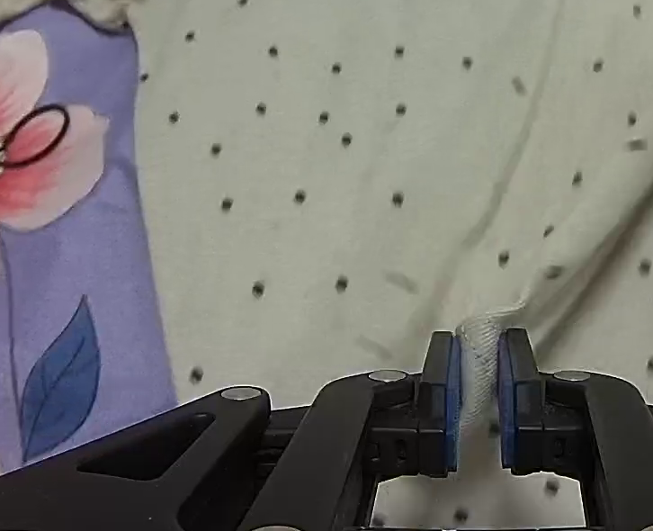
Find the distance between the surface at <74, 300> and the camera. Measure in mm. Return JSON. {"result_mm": 236}
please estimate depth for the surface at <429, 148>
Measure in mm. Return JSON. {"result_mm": 238}
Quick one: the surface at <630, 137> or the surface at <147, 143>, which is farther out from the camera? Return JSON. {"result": "surface at <147, 143>"}
